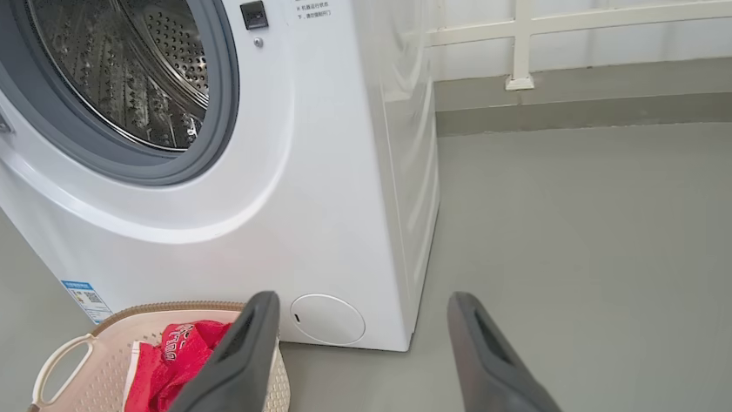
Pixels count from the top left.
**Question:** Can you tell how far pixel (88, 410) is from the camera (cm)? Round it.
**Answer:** 50 cm.

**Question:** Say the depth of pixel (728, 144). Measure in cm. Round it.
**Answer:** 94 cm.

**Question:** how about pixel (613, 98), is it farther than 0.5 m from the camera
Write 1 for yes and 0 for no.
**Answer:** 1

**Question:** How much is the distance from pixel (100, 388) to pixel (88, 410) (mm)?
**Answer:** 31 mm.

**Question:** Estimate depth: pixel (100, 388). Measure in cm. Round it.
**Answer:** 52 cm.

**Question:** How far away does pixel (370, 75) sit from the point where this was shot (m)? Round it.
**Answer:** 0.40 m.

